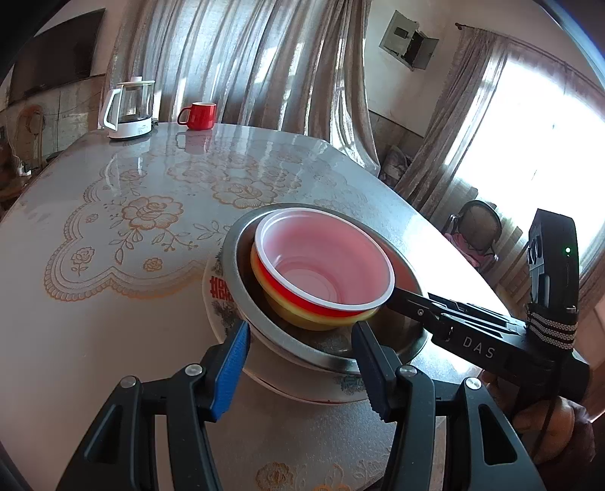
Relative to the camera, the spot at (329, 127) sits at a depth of 162 centimetres.
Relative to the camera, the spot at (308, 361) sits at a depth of 11 centimetres.
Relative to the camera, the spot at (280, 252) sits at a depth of 21 centimetres.
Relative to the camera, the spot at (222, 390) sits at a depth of 7 centimetres.
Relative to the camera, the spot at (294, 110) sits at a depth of 155 centimetres.
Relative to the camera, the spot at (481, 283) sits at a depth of 43 centimetres.
